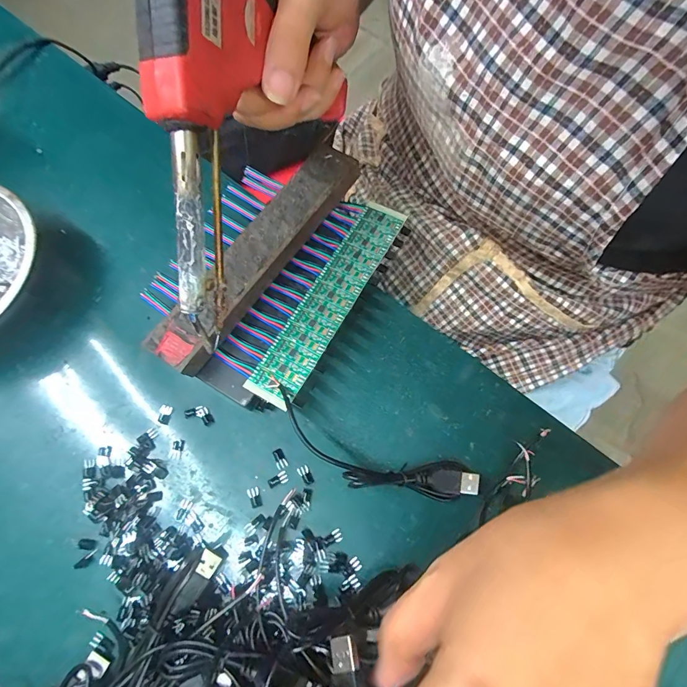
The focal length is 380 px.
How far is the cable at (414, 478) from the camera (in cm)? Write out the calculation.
Edges: (284, 405), (479, 493)
True size ≈ 12.9 cm
Size in the image = √((479 − 284)² + (493 − 405)²) = 214 px
Distance from the camera = focal length × true size / size in the image = 380 × 12.9 / 214 = 22.9 cm
